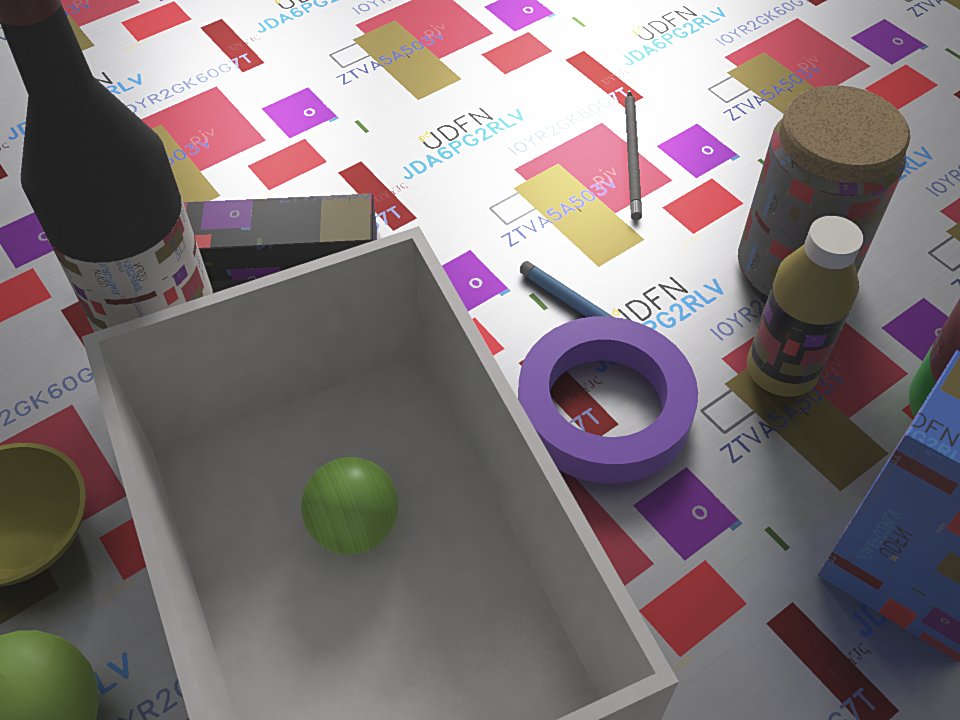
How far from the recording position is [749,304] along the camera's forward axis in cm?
73.0

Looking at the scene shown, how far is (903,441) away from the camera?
0.485 meters

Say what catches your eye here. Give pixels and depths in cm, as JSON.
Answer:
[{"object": "bottle", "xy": [806, 309], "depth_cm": 61.3}, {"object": "jar", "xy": [823, 174], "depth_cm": 63.0}]

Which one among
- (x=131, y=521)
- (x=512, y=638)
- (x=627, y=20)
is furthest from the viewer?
(x=627, y=20)

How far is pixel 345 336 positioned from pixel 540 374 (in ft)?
0.418

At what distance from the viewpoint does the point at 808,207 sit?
65.0 cm

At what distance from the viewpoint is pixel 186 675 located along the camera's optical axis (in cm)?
45.3

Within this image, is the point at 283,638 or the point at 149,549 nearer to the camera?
the point at 149,549

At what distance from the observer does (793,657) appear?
1.901 ft

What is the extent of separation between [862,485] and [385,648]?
0.311 metres

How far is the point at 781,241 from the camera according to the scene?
0.684 meters

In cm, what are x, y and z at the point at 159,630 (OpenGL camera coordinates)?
(-18.4, -15.5, -59.0)

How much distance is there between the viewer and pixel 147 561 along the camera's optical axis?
48.5cm

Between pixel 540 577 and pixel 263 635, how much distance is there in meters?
0.162

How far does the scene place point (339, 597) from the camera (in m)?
0.598

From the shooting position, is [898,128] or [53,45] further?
[898,128]

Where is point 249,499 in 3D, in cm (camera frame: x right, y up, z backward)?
(-14.3, -8.6, -63.6)

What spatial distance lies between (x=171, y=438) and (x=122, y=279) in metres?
0.127
